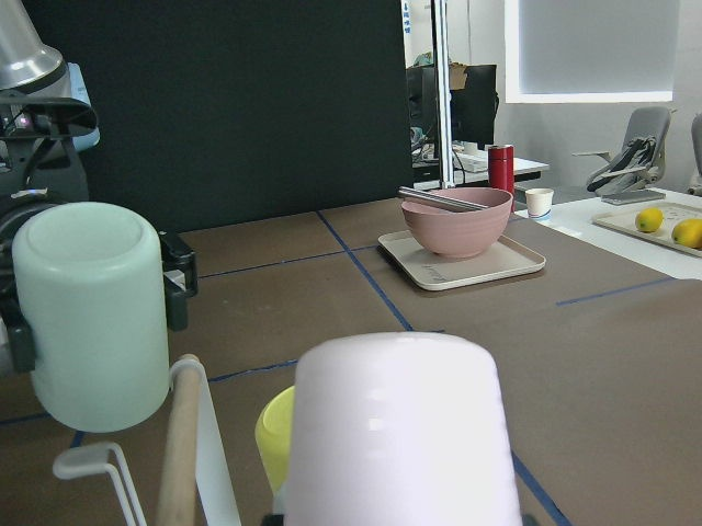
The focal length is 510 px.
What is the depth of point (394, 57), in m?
1.354
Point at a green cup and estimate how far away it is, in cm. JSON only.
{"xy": [93, 313], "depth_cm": 24.3}
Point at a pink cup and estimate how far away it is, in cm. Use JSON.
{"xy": [402, 427], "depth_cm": 11.0}
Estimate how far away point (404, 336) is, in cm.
12.2
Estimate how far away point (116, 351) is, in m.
0.257
